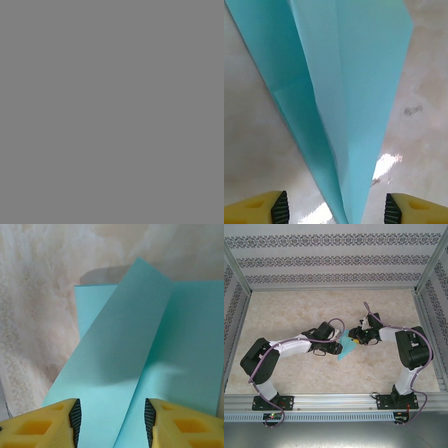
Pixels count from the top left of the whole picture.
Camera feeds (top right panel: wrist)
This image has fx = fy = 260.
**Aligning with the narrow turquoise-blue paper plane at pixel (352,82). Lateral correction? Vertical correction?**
9mm to the right and 21mm up

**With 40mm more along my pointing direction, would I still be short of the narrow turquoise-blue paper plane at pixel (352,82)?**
Yep

